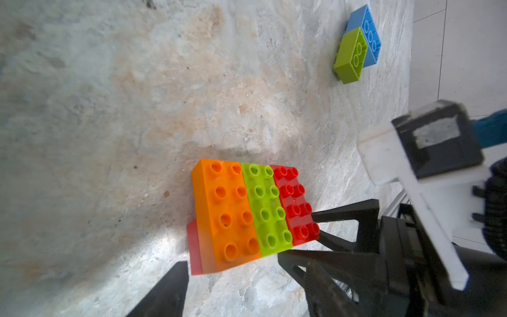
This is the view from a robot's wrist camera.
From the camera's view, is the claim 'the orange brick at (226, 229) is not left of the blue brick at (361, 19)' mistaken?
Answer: yes
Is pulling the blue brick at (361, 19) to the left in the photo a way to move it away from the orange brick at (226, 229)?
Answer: no
